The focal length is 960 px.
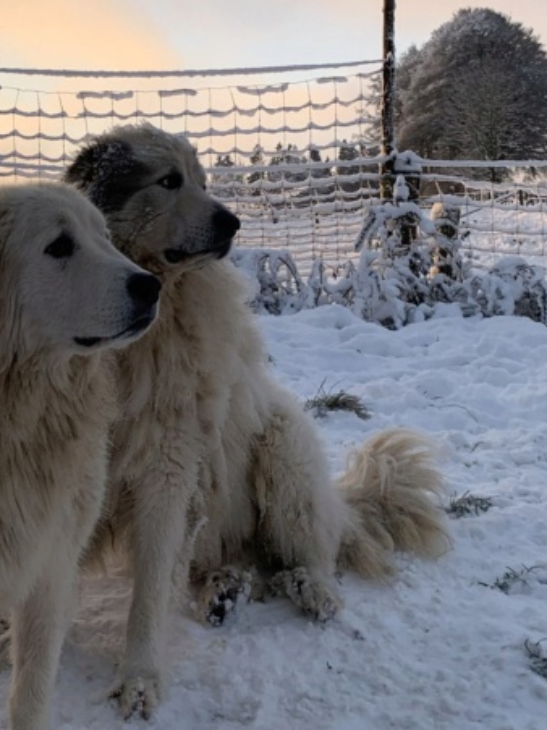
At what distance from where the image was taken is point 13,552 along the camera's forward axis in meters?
2.20

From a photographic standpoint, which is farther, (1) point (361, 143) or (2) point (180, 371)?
(1) point (361, 143)

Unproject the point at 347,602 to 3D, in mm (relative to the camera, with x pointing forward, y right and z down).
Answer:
(3391, 238, 804)

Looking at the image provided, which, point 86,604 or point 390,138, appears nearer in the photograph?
point 86,604

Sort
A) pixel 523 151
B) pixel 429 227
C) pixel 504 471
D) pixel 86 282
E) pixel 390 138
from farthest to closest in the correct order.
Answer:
pixel 523 151, pixel 390 138, pixel 429 227, pixel 504 471, pixel 86 282

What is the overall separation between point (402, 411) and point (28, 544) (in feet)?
12.7

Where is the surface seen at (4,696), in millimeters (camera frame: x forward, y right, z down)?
(2698, -763, 930)

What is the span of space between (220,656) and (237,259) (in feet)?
19.9

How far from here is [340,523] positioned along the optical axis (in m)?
3.55

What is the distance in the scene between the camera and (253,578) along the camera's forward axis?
3.41 metres

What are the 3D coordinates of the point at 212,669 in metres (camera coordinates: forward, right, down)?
(2.93, -0.19, 0.90)

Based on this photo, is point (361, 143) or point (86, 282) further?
point (361, 143)

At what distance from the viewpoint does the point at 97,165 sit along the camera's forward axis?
2885 millimetres

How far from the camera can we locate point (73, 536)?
7.82 feet

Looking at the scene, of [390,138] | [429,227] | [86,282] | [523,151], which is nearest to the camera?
[86,282]

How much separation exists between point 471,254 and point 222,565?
7078mm

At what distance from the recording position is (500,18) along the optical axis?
24044 millimetres

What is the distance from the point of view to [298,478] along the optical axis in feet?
11.1

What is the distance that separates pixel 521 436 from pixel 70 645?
3023 millimetres

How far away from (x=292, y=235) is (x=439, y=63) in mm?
15727

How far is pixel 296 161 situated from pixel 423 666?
27.5ft

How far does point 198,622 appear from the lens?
10.7 ft

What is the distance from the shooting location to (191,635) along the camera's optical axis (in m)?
3.14
